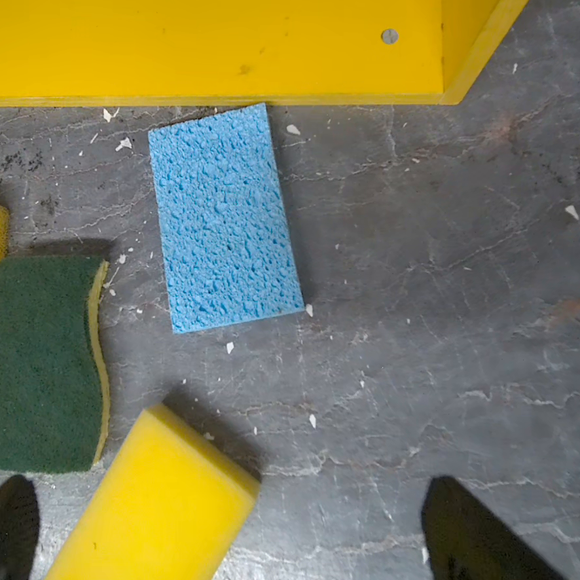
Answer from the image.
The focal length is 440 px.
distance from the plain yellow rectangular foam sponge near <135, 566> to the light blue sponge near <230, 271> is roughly 14.6 cm
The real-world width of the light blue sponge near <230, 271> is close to 7.4 cm.
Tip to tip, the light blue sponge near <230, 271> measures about 11.8 cm.
